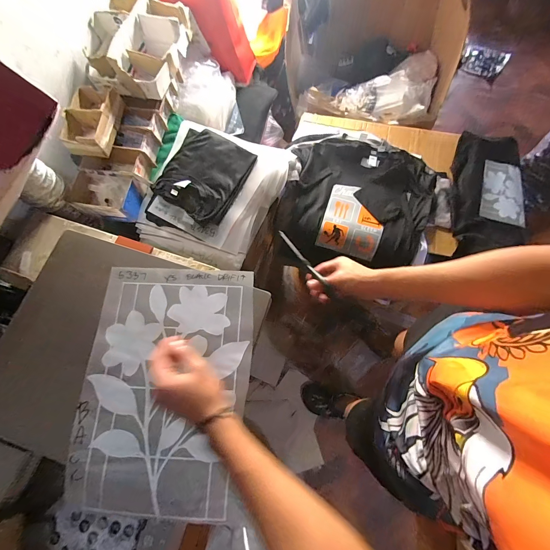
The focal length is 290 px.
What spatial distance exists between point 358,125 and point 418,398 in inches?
40.89

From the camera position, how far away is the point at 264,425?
1239mm

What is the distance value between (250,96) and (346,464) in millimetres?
1536

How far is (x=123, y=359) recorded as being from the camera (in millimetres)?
534

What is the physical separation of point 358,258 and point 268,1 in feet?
3.992

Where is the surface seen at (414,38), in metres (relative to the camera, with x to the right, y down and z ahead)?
(0.641, -1.088, 1.352)

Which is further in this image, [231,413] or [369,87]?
[369,87]

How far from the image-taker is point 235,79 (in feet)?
3.697

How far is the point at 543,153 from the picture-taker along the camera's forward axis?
4.633ft

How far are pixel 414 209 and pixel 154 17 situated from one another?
93.1 cm

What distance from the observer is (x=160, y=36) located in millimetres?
826

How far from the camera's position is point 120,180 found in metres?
0.791

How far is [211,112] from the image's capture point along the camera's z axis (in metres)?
1.034

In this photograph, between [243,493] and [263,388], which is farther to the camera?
[263,388]

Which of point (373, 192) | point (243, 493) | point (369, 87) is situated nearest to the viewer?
point (243, 493)

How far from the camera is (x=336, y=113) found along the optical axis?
3.875ft

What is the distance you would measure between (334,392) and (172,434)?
37.88 inches

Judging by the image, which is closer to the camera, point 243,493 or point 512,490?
point 512,490

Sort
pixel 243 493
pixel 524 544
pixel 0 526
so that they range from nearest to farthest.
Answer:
1. pixel 524 544
2. pixel 243 493
3. pixel 0 526

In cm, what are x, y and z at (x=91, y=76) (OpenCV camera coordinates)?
(-50.3, -54.4, 80.8)

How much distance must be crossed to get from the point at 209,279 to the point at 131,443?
12.09 inches

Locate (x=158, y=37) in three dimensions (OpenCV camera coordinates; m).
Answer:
(-0.329, -0.669, 0.830)

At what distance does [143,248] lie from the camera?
696mm
